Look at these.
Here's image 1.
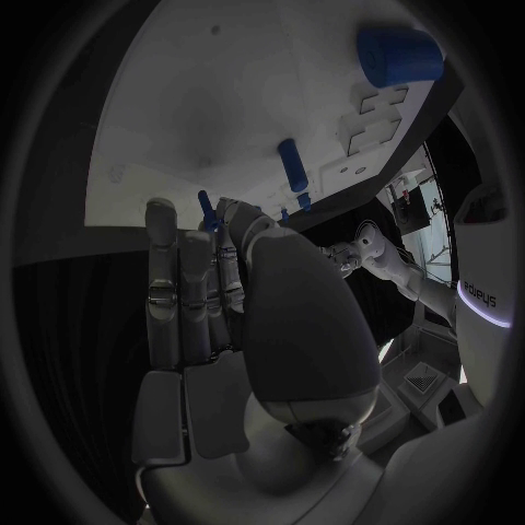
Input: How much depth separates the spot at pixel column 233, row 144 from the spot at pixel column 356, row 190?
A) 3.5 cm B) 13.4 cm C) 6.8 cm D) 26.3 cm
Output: D
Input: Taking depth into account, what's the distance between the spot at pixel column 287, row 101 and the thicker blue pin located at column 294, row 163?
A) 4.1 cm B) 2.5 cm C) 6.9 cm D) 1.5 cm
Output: A
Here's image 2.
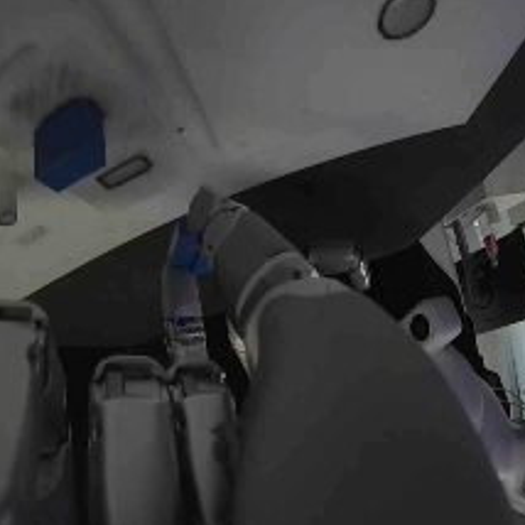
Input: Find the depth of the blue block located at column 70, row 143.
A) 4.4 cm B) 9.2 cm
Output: B
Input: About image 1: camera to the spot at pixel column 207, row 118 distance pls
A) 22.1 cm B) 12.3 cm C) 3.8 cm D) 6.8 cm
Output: D
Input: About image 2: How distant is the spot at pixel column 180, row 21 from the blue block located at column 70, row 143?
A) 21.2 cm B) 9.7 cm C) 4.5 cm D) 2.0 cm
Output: C
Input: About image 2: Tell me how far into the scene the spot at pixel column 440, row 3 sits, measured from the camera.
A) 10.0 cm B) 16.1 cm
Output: A
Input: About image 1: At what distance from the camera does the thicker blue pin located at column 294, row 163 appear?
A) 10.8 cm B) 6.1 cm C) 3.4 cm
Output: A
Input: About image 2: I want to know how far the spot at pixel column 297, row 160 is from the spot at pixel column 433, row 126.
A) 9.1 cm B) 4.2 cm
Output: A
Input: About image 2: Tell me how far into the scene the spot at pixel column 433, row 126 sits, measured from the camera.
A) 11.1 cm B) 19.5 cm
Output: B
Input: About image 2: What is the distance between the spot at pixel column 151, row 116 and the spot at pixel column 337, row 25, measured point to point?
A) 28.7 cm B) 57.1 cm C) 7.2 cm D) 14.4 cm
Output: C
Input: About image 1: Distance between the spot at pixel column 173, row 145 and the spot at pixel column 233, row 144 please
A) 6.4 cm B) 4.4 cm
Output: B
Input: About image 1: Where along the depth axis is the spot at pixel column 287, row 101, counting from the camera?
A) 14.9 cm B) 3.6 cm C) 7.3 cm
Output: C
